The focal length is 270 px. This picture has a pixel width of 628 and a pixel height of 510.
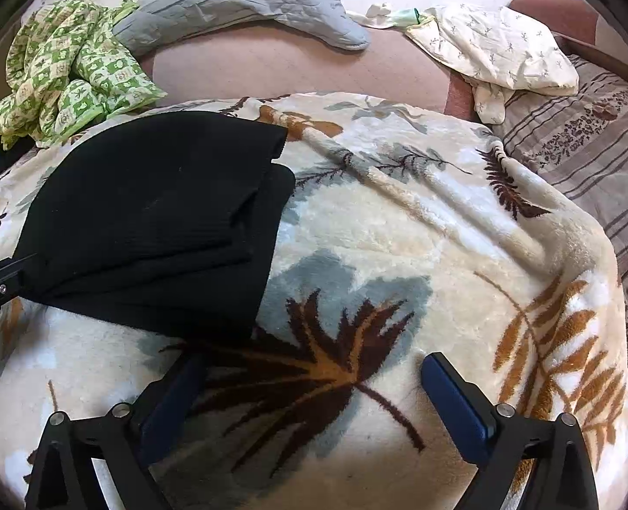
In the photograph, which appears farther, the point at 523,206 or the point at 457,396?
the point at 523,206

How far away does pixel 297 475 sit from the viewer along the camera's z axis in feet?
0.240

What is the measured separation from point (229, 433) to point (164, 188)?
12.0 cm

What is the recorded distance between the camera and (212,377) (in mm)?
99

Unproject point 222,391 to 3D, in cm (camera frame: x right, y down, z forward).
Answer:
(-3.8, 5.6, 9.5)

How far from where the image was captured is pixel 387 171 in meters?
0.227

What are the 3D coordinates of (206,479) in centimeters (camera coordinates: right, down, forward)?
(-4.1, 8.3, 6.7)

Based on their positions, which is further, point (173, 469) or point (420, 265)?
point (420, 265)

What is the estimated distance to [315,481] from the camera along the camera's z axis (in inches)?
2.83

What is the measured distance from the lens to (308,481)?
7.2 cm

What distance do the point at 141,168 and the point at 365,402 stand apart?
170mm

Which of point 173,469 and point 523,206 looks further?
point 523,206

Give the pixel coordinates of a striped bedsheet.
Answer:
[599,152]

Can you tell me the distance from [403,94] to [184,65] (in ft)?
1.477

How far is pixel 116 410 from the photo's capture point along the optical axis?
0.056 meters

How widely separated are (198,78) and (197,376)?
0.569 m

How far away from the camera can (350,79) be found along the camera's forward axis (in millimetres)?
427

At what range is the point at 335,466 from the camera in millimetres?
76
